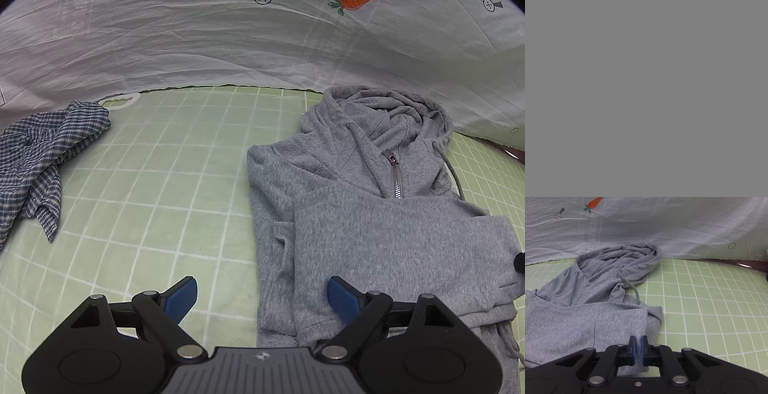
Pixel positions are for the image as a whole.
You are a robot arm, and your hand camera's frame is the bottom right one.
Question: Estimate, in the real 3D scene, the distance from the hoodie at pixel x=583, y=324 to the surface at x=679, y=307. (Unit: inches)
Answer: 7.4 inches

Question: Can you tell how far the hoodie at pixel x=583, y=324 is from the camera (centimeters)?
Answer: 20.9 centimeters

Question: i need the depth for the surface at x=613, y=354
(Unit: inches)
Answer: 3.2 inches

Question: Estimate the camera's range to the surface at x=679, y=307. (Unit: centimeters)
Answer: 28.7 centimeters

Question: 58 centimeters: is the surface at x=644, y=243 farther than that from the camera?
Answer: nope

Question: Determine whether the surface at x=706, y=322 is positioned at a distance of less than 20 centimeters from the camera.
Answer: nope

